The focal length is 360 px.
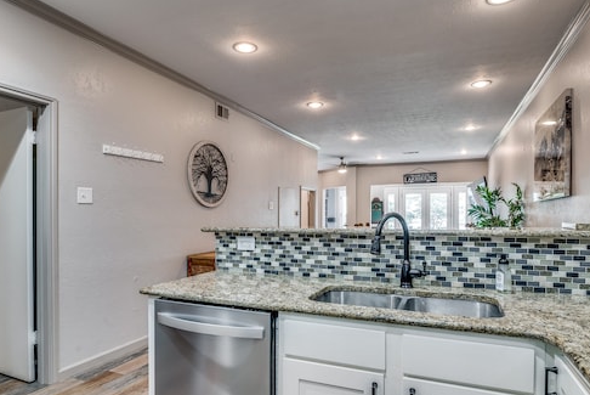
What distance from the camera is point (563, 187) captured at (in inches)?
110

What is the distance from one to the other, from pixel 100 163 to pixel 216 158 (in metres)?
1.53

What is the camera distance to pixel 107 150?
2.89 meters

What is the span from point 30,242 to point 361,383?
94.3 inches

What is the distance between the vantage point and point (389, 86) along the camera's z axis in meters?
3.93

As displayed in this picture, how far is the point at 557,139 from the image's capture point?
298 centimetres

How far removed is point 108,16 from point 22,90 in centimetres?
75

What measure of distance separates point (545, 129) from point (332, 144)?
13.1 feet

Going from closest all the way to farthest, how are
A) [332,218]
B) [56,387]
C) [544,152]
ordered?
1. [56,387]
2. [544,152]
3. [332,218]

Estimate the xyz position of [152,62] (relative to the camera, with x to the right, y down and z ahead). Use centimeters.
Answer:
(-126, -119, 330)

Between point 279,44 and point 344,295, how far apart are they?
2104 millimetres

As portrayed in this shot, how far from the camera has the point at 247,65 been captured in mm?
3374

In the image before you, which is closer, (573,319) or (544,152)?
(573,319)

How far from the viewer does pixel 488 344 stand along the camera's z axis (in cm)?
114

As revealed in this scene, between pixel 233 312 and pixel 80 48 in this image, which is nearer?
pixel 233 312

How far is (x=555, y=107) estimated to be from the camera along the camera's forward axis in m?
3.07

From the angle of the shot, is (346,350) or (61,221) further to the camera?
(61,221)

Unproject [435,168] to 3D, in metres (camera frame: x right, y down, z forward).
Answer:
(3.50, -0.71, 9.13)

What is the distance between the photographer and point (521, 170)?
4579 millimetres

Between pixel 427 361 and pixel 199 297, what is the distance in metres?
0.94

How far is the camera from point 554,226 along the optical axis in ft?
10.4

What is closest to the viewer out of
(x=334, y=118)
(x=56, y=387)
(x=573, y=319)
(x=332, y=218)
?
(x=573, y=319)

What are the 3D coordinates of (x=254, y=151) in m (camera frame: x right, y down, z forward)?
(-0.56, -0.63, 5.07)
